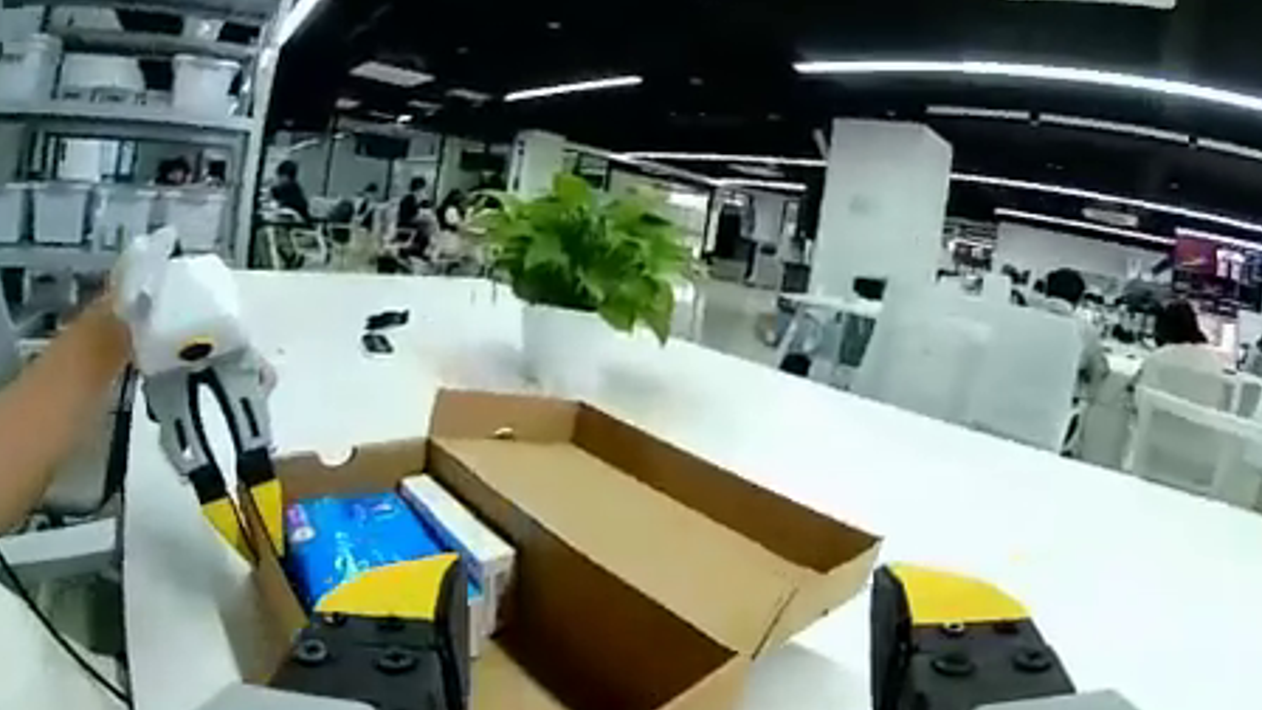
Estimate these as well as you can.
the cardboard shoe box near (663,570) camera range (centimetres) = 31.4
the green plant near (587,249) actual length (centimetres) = 34.6
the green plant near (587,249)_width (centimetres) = 18.1
